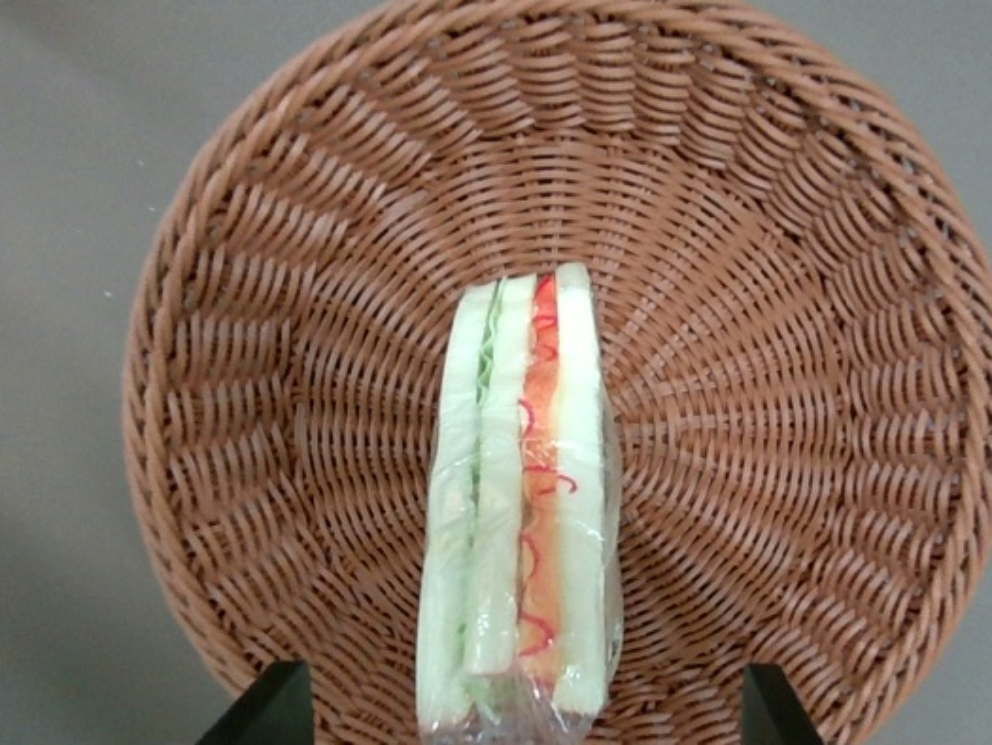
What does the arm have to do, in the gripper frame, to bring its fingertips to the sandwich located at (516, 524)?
7 mm left, 23 mm up, 38 mm forward
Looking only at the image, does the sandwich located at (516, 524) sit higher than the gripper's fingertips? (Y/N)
Y
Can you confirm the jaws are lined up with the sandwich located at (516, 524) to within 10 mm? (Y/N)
N
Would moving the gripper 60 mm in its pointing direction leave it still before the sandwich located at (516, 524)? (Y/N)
N
